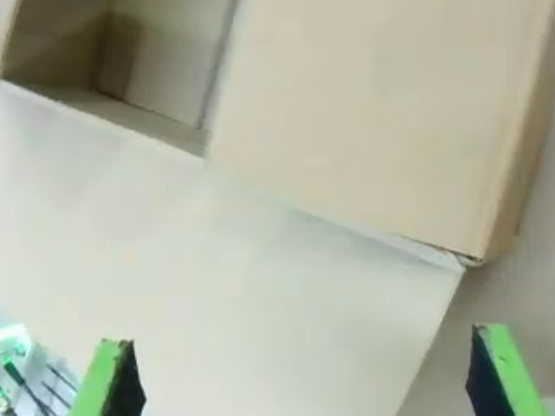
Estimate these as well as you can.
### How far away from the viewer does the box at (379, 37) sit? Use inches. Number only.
9.6

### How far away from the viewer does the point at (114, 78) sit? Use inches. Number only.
19.1

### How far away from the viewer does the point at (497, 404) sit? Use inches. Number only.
4.6

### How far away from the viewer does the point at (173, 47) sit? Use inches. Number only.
17.8

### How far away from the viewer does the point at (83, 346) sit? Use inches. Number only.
12.8

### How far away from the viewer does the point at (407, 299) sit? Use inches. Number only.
10.3

